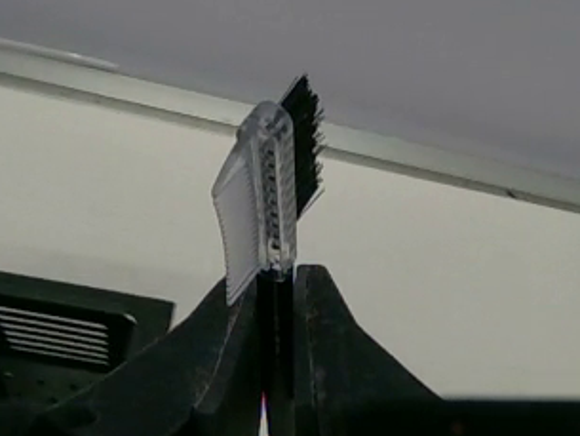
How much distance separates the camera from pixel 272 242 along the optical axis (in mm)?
131

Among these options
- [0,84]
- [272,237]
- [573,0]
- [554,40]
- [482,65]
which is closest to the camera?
[272,237]

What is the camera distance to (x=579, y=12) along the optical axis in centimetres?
42.3

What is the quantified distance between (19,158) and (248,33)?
0.17 meters

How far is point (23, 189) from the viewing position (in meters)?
0.48

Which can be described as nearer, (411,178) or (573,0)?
(573,0)

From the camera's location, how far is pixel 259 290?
133 mm

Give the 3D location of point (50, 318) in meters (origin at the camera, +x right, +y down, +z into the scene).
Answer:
(-0.106, 0.044, 0.332)

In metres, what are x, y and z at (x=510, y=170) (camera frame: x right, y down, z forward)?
(0.170, -0.037, 0.567)

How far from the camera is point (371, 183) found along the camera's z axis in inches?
20.87

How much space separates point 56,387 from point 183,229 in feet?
0.45

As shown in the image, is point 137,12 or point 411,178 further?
point 411,178

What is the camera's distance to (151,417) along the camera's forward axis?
2.97 inches

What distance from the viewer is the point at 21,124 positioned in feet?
1.64

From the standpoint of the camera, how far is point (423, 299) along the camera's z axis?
19.56 inches

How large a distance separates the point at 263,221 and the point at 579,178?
0.50 meters

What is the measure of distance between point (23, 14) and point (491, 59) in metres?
0.31

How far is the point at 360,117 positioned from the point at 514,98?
4.44 inches

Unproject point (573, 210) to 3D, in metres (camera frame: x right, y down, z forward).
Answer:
(0.216, -0.006, 0.560)

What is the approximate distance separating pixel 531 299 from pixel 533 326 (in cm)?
1.9

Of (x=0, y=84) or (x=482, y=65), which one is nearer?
(x=482, y=65)

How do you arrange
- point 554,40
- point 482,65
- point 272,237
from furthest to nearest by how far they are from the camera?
point 482,65, point 554,40, point 272,237

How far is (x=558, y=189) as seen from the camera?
0.57m
